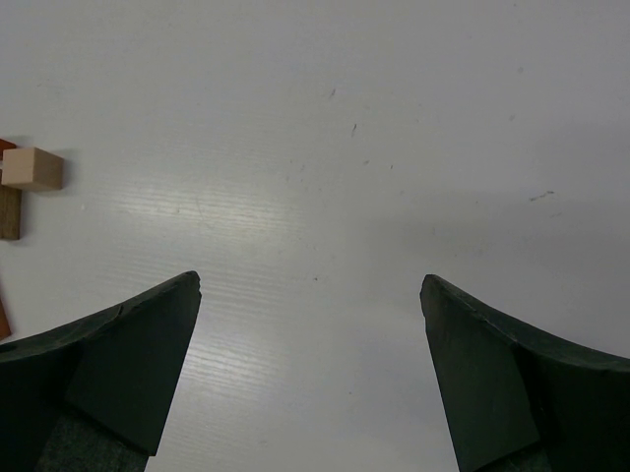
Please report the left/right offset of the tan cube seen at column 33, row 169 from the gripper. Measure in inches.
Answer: Left 9.1 in.
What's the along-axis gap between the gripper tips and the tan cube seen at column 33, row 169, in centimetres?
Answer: Roughly 15.5 cm.
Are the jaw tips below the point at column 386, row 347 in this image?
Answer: No.
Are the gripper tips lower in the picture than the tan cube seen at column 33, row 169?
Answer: Yes.
